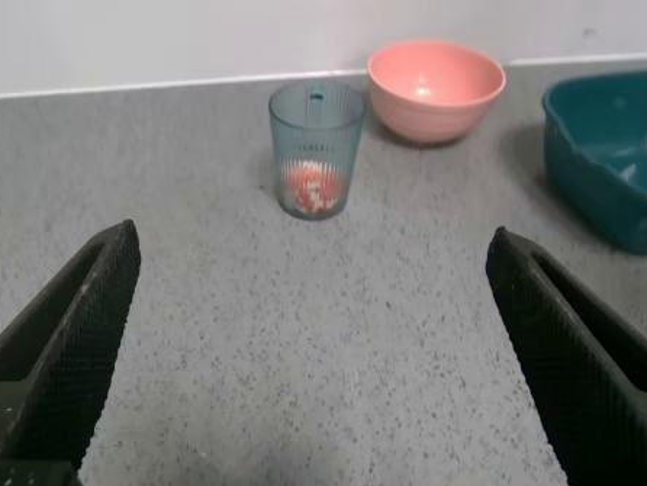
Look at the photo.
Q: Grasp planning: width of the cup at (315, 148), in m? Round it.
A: 0.08m
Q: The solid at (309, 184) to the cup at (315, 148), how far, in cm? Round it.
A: 4cm
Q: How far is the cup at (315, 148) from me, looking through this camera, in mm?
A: 403mm
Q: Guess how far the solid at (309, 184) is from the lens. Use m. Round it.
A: 0.43m
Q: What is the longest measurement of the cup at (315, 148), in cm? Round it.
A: 13cm
